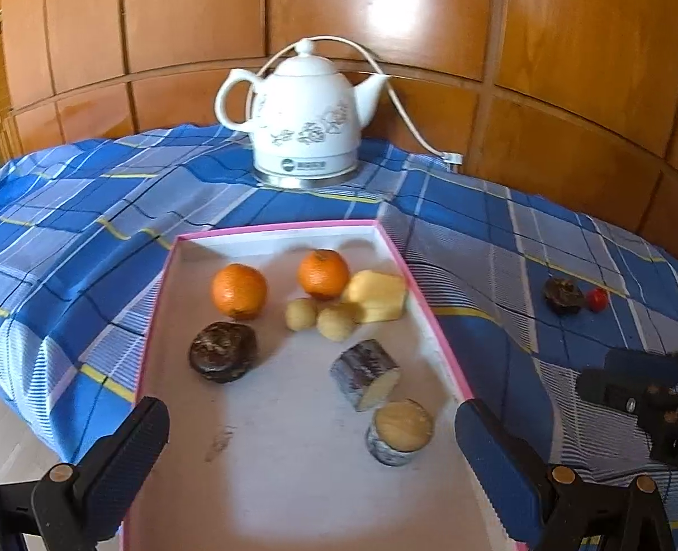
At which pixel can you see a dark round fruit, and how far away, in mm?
[223,352], 198 mm

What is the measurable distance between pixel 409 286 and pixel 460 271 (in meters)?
0.095

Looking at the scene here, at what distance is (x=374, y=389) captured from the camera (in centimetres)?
18.4

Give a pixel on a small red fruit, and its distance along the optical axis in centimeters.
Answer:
(597, 299), 29.7 centimeters

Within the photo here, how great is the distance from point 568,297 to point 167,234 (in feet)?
1.373

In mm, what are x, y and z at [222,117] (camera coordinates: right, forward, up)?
(-160, 431, 228)

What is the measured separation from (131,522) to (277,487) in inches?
3.21

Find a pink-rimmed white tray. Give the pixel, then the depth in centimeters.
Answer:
[295,487], 15.9 centimeters

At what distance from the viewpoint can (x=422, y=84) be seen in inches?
19.74

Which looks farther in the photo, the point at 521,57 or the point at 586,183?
the point at 586,183

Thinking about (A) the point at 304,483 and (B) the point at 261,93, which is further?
(B) the point at 261,93

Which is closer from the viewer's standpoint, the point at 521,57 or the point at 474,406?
the point at 474,406

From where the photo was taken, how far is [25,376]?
186mm

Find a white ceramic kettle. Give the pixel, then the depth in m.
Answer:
[300,122], 0.390 m

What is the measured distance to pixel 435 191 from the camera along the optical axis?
0.455m

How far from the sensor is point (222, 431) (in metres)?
0.180

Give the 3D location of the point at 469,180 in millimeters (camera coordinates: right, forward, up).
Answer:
(216, 523, 158)

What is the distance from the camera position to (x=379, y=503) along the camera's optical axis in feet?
0.505

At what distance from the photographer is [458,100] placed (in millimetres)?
499

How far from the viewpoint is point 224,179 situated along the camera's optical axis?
45.7cm
